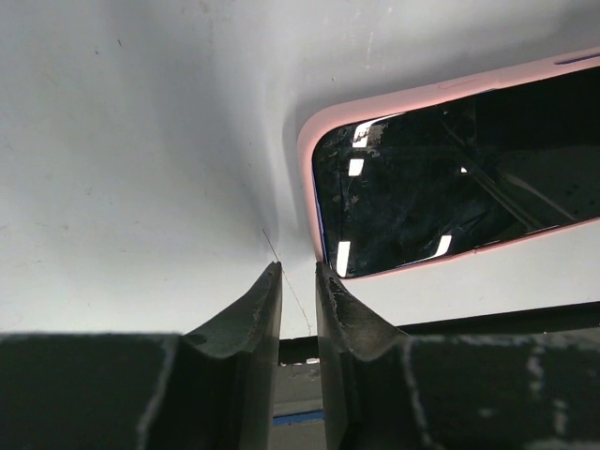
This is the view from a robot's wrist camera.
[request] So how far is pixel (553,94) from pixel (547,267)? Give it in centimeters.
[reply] 10.7 cm.
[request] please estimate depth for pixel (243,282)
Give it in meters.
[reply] 0.158 m.
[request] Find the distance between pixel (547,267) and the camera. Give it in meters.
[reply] 0.191 m.
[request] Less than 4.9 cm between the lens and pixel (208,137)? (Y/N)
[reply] N.
